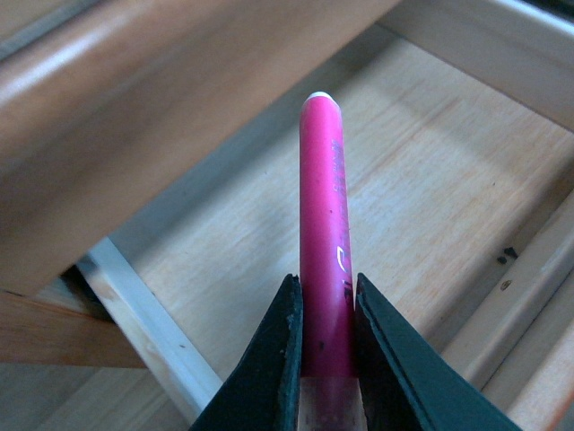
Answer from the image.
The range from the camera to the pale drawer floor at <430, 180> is 29 cm.
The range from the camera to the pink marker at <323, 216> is 11 cm.
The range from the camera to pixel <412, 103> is 32 cm.
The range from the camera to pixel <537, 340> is 15 cm.
